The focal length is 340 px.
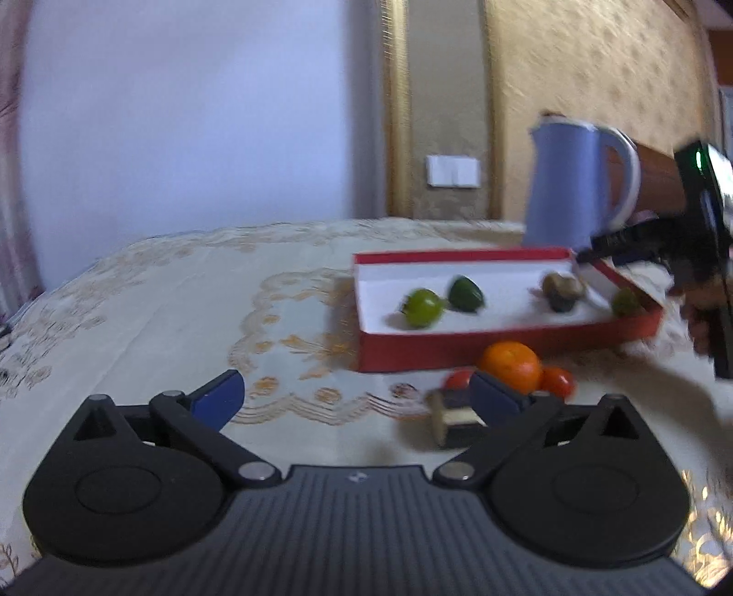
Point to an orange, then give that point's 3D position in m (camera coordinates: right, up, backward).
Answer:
(509, 365), at (0.098, -0.049, -0.202)

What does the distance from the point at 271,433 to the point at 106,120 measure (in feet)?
3.529

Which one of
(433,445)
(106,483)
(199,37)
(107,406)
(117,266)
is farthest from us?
(199,37)

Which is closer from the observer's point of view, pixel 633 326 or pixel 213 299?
pixel 633 326

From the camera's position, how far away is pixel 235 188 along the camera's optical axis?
3.031 feet

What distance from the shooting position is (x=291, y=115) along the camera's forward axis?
889mm

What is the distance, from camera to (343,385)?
0.772 ft

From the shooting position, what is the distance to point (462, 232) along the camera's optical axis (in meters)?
0.633

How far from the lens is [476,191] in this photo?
1.009 m

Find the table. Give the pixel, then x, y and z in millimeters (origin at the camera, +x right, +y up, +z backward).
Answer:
(137,294), at (-299, -7, -395)

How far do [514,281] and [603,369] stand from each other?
0.185 m

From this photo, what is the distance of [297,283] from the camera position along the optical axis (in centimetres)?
41.4

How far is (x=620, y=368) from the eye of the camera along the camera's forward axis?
22.3cm

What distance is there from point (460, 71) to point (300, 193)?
628 mm

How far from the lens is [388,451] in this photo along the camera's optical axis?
0.177m

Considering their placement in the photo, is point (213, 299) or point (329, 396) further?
point (213, 299)

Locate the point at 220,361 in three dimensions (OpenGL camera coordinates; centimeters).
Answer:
(-11.3, -5.9, -26.0)

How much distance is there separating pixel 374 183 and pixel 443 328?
80.5 cm

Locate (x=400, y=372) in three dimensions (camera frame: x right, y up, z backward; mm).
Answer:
(32, -61, -248)
